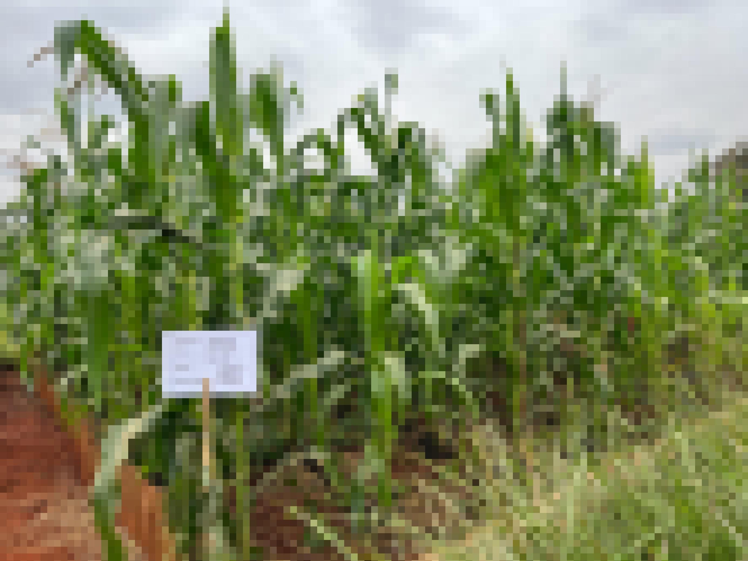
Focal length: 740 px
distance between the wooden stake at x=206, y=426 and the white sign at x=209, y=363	19 cm
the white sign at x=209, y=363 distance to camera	230 cm
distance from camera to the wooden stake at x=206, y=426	228 cm
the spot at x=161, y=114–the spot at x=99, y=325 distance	69 cm
